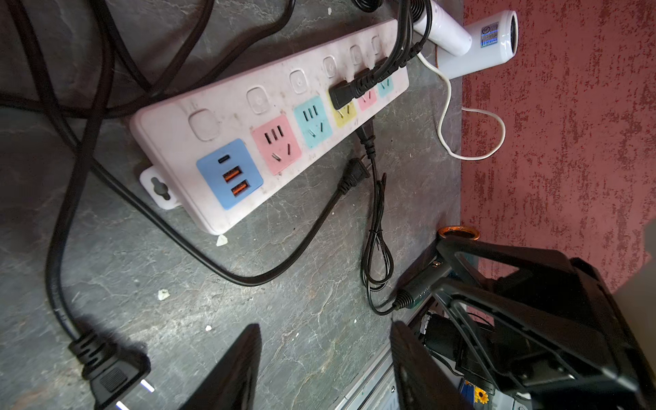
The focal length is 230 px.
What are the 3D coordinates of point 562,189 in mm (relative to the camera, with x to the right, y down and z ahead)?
(526, -29, 510)

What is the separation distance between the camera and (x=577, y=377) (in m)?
0.12

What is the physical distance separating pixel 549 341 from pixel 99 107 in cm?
26.4

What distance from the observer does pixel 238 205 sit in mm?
157

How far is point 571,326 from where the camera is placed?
0.410 ft

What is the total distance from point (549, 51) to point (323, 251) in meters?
0.63

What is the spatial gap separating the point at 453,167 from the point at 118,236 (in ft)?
1.96

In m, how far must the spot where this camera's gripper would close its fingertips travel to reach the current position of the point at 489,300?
0.10

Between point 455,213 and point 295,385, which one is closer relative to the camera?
point 295,385

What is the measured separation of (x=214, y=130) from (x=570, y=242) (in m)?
0.74

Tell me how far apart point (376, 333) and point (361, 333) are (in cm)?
4.1

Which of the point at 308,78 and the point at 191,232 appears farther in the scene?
the point at 308,78

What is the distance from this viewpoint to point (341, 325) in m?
0.29

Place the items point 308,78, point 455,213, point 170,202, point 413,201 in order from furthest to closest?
point 455,213 > point 413,201 > point 308,78 > point 170,202

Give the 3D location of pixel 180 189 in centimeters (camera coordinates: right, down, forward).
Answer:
(-8.3, -0.7, 13.3)

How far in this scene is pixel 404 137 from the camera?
373mm

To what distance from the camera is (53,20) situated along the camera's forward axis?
11.5cm

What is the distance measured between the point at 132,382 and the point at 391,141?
0.35m

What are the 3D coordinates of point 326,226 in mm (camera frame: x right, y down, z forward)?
(1, 24, 260)

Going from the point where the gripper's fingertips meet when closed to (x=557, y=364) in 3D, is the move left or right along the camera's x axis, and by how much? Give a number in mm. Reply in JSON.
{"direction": "right", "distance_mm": 125}

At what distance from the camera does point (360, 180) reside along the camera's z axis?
0.28 metres

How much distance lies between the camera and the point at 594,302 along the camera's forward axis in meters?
0.14

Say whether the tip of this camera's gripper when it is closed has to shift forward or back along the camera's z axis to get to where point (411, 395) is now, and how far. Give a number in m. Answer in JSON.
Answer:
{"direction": "back", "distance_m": 0.017}

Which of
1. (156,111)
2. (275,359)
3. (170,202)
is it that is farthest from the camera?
(275,359)

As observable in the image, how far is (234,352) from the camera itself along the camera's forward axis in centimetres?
7.7

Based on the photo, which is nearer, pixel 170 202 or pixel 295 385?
pixel 170 202

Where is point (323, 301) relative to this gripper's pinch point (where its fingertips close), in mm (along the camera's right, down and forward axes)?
(-2, 55, 170)
